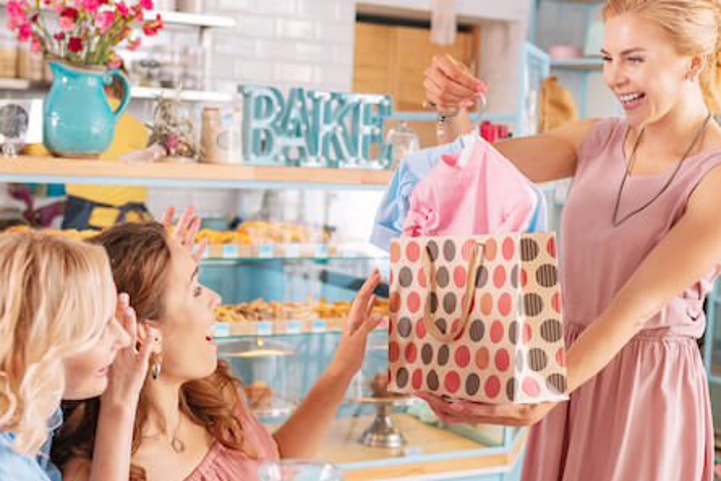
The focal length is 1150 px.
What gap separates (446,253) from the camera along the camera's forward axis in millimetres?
2010

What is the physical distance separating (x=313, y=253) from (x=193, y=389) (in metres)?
1.31

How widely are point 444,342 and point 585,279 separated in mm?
397

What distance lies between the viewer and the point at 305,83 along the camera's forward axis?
7.33m

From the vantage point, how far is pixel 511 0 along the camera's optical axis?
8.26 metres

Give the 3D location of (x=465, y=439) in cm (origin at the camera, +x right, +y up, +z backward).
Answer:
(34, -65, -371)

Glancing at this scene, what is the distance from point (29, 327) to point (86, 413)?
40 centimetres

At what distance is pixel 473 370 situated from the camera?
1986mm

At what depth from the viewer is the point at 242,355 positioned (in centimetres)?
345

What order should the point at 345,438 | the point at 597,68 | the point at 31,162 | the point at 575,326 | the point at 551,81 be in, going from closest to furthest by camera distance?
the point at 575,326 < the point at 31,162 < the point at 345,438 < the point at 551,81 < the point at 597,68

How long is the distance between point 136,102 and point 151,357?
489cm

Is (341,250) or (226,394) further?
(341,250)

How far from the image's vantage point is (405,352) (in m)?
2.09

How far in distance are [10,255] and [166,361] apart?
445 millimetres

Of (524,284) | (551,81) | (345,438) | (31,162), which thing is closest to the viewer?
(524,284)

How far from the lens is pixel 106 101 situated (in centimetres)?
315

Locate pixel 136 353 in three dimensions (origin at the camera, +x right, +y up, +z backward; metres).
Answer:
(-0.37, -0.19, -1.92)

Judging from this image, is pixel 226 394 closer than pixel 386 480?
Yes

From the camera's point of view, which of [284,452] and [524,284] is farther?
[284,452]

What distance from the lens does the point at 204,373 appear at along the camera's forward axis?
6.76 ft

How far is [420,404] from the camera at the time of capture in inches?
149

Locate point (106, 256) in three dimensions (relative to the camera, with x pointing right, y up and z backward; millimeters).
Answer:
(-386, -25, -1760)

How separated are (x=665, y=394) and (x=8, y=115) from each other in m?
1.92
